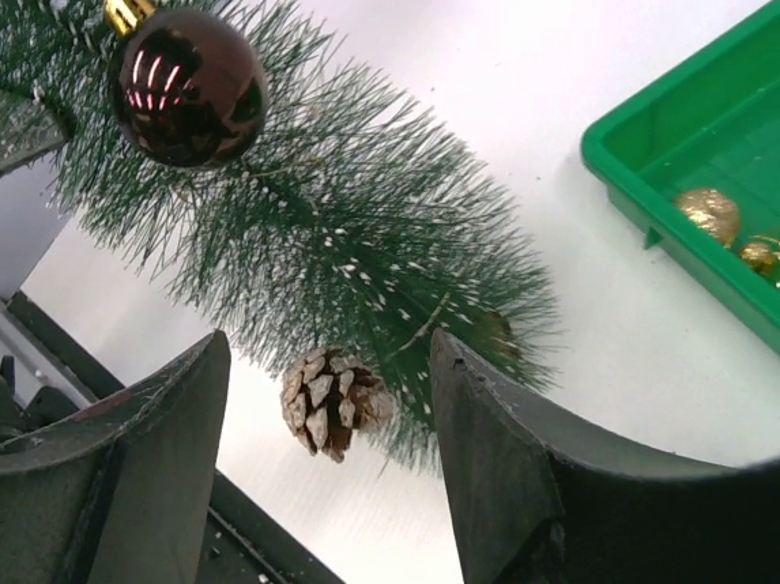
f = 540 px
**Question:** Set the gripper width for the pine cone located at (334, 398): how wide is it, in cm?
**Answer:** about 3 cm

**Question:** What's the distance to the pine cone located at (334, 398) from the camera position, in cm?
**Answer:** about 18 cm

**Question:** For this image, determine the depth of the tree. Measure in cm.
**Answer:** about 19 cm

**Question:** Determine the distance from the gold glitter ball located at (712, 210) to the tree located at (361, 233). Measure in cm.
**Answer:** about 22 cm

